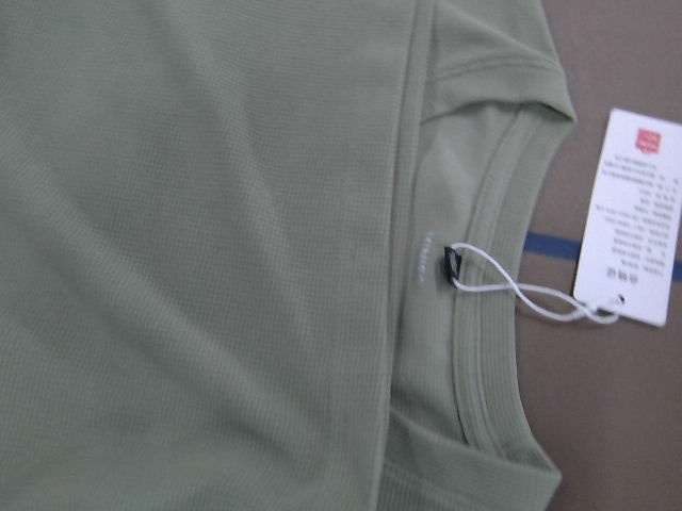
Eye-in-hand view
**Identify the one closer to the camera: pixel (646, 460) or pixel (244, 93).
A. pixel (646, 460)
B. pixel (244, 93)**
A

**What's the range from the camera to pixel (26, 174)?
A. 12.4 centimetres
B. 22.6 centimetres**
B

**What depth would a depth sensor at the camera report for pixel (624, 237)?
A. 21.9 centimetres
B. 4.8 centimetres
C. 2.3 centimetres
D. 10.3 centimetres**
A

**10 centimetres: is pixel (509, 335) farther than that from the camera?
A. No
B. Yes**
B

